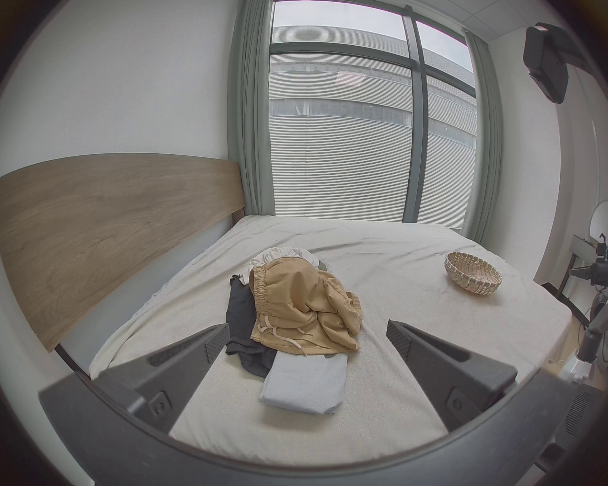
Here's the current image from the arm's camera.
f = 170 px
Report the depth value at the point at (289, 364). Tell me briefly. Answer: Depth: 28.4 centimetres.
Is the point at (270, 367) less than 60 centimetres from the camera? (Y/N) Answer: Y.
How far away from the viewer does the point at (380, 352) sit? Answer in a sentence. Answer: It's roughly 33.9 centimetres from the lens.
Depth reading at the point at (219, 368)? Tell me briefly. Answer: 28.3 centimetres, roughly.
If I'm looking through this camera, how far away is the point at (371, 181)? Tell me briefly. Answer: Estimated at 146.9 centimetres.
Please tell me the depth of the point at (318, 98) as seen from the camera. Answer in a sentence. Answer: Its depth is about 119.5 centimetres.
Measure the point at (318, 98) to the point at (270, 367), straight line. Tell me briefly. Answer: About 179.3 centimetres, straight-line.
